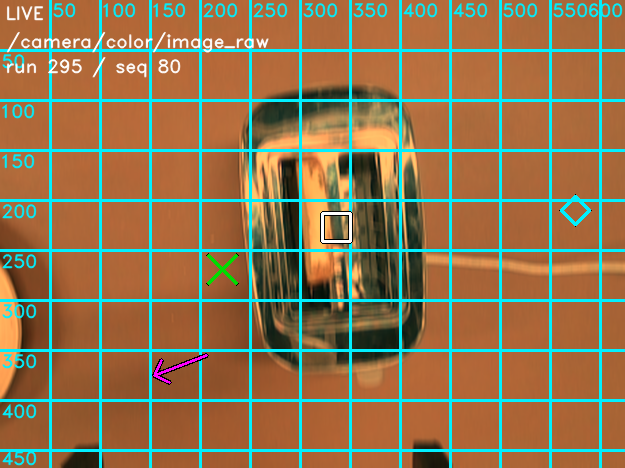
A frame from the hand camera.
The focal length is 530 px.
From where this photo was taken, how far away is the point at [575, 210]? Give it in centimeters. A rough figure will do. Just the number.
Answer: 64
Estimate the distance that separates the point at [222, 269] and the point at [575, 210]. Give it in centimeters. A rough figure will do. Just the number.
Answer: 43
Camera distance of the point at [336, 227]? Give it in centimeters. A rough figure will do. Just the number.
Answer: 46
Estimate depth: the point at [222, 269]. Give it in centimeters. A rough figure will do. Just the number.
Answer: 64
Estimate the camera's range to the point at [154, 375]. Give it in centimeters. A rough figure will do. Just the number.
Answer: 64
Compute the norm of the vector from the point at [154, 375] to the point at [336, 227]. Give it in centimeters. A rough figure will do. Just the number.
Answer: 34
